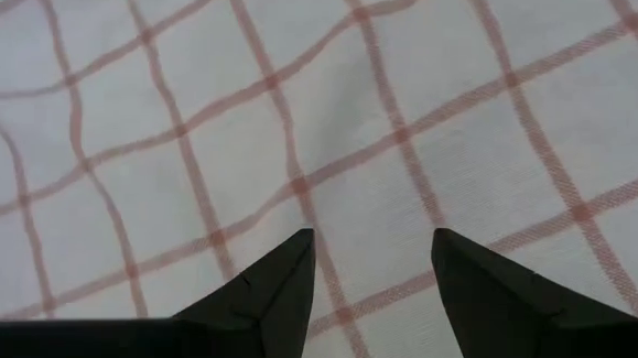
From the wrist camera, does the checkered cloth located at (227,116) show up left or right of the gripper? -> left
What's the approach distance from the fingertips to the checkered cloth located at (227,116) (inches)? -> about 3.6 in
